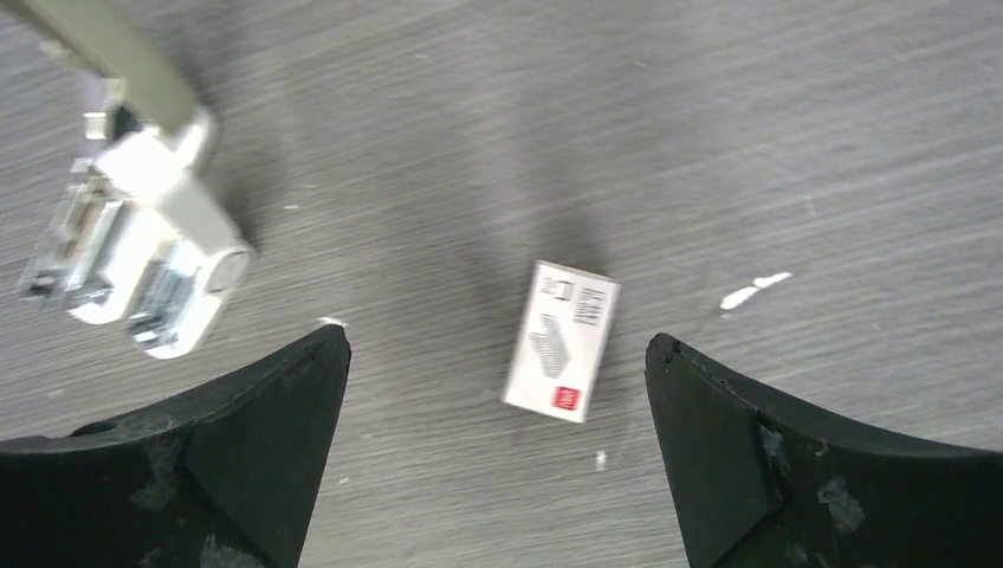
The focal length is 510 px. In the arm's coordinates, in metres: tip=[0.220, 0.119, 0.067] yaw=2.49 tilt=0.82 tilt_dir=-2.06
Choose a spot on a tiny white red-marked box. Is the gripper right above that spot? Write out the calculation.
Tiny white red-marked box: at (562, 340)
Where the gripper would land: (520, 317)
Error right in the picture: about 0.018 m
Error up in the picture: about -0.007 m
Picture right, in the arm's axes = (cos(yaw), sin(yaw)) = (cos(2.49), sin(2.49)) = (-0.795, 0.606)
Picture up, in the arm's axes = (-sin(yaw), cos(yaw)) = (-0.606, -0.795)
Move = error right * picture right + error up * picture up = 0.018 * (-0.795, 0.606) + (-0.007) * (-0.606, -0.795) = (-0.010, 0.016) m
Goal = tip + move = (0.220, 0.119) + (-0.010, 0.016) = (0.210, 0.135) m
Length of the move = sqrt((-0.010)^2 + 0.016^2) = 0.019 m
Lined up (within 0.02 m)? 0.019 < 0.02, so yes
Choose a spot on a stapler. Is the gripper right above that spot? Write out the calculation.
Stapler: at (142, 249)
Where the gripper would land: (520, 317)
Error right in the picture: about -0.158 m
Error up in the picture: about 0.026 m
Picture right, in the arm's axes = (cos(yaw), sin(yaw)) = (cos(2.49), sin(2.49)) = (-0.795, 0.606)
Picture up, in the arm's axes = (-sin(yaw), cos(yaw)) = (-0.606, -0.795)
Move = error right * picture right + error up * picture up = -0.158 * (-0.795, 0.606) + 0.026 * (-0.606, -0.795) = (0.110, -0.116) m
Goal = tip + move = (0.220, 0.119) + (0.110, -0.116) = (0.330, 0.003) m
Length of the move = sqrt(0.110^2 + (-0.116)^2) = 0.160 m
Lined up (within 0.02 m)? 0.160 >= 0.02, so no
